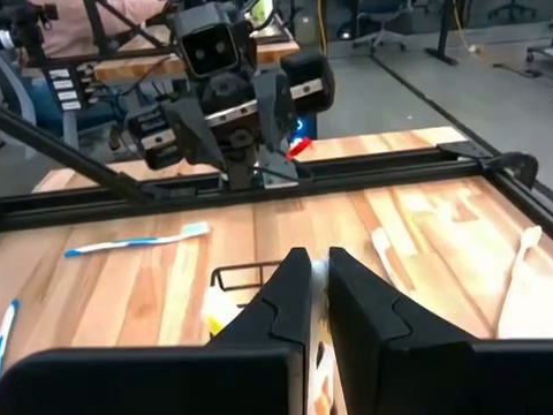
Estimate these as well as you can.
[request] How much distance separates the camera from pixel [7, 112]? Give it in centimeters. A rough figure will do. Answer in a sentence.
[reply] The distance from the camera to pixel [7, 112] is 46 centimeters.
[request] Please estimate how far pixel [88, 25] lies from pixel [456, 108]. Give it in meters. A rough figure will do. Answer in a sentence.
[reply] Pixel [88, 25] and pixel [456, 108] sit about 2.49 meters from each other.
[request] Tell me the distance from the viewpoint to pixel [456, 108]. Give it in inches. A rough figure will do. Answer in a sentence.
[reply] From where the picture was taken, pixel [456, 108] is about 110 inches away.
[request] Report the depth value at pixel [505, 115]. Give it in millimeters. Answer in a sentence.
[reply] Seen from the camera, pixel [505, 115] lies at a depth of 2611 millimeters.
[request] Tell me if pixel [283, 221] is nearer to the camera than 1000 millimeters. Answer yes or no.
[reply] Yes
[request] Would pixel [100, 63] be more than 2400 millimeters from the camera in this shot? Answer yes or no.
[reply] No
